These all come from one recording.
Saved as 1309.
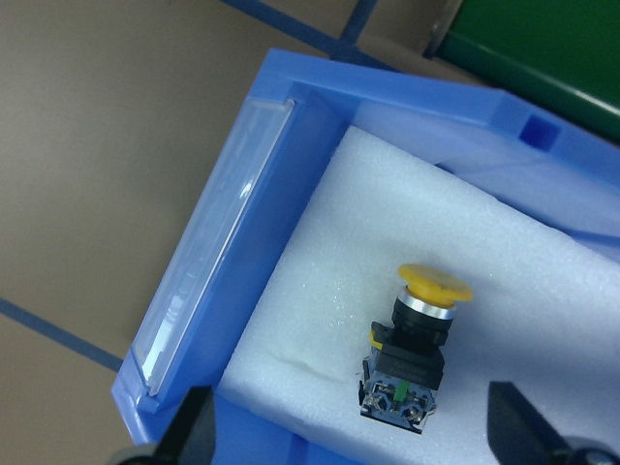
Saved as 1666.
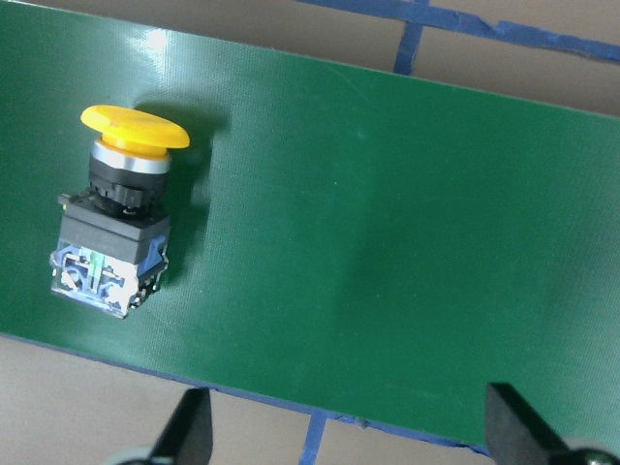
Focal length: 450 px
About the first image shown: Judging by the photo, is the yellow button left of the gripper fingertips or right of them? right
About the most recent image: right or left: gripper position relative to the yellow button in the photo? right
